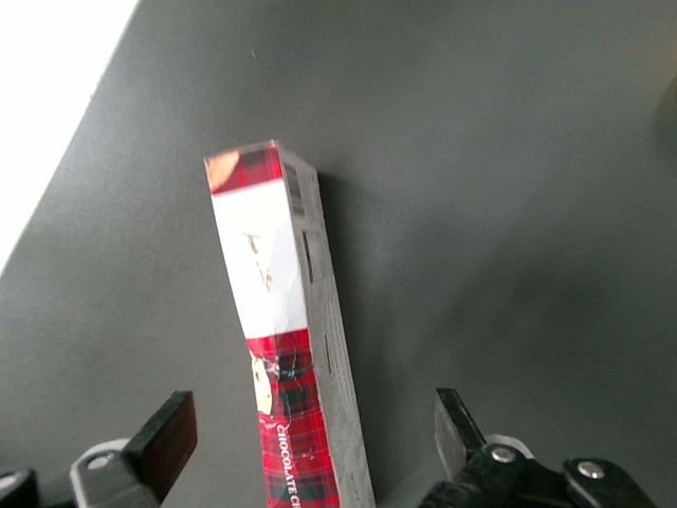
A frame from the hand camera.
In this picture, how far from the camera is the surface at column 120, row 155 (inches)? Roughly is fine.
12 in
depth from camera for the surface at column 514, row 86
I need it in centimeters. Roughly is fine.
26 cm
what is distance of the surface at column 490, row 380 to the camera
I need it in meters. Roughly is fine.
0.27 m
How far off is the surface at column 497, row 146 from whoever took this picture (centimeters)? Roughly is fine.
26 cm
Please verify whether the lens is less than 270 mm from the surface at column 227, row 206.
yes
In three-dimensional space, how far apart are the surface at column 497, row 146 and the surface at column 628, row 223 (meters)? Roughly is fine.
0.09 m
